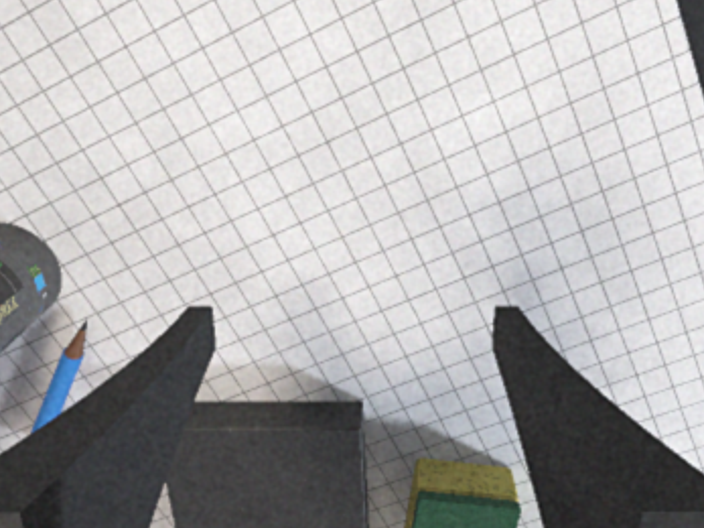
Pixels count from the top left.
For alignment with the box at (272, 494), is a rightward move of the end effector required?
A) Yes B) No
B) No
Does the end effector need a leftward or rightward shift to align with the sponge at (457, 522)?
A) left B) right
B) right
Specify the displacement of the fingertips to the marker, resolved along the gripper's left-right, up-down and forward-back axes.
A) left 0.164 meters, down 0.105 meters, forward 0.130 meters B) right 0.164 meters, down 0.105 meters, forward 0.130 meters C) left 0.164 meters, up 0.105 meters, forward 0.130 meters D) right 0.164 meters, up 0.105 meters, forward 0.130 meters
A) left 0.164 meters, down 0.105 meters, forward 0.130 meters
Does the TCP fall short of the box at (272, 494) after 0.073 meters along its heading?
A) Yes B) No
A) Yes
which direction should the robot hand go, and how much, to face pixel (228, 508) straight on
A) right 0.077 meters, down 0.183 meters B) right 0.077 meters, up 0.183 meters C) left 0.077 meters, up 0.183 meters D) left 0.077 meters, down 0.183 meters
D) left 0.077 meters, down 0.183 meters
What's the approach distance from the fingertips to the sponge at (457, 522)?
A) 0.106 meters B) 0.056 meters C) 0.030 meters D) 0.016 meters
A) 0.106 meters
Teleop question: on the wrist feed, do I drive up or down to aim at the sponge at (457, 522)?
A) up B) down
B) down
